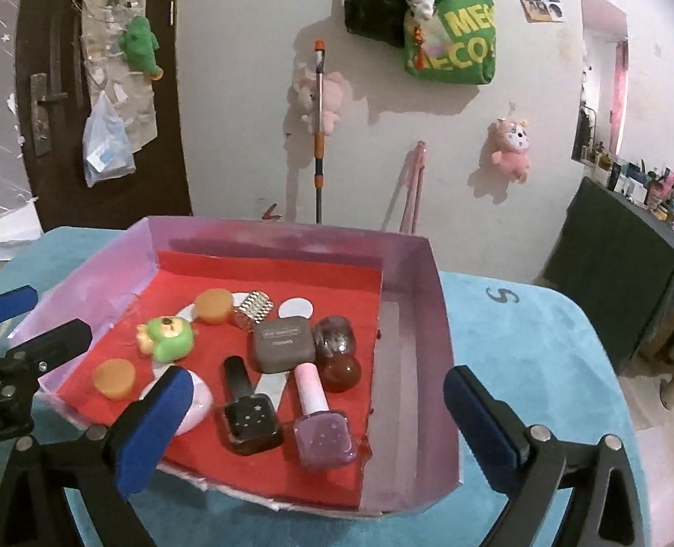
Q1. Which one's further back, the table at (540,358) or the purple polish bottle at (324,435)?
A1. table

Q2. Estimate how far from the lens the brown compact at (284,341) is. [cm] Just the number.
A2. 23

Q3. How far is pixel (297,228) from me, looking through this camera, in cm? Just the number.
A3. 29

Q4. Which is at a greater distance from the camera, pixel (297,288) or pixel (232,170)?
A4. pixel (232,170)

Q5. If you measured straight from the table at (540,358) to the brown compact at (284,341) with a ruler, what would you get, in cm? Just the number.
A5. 24

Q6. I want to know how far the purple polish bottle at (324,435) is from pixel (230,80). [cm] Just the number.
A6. 132

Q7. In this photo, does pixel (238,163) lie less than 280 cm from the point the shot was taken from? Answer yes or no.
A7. Yes

